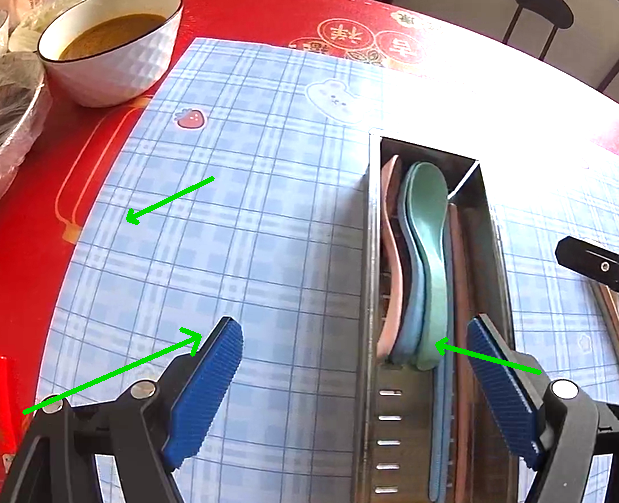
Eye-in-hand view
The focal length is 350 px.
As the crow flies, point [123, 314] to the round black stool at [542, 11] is 55 inches.
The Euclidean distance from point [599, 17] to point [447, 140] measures 53 inches.
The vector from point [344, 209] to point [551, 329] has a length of 8 inches.
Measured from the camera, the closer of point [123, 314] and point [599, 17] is point [123, 314].
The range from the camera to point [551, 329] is 9 inches.
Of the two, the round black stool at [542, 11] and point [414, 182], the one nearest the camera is point [414, 182].
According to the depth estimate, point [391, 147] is 10 inches from the camera.
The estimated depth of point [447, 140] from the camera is 12 inches.
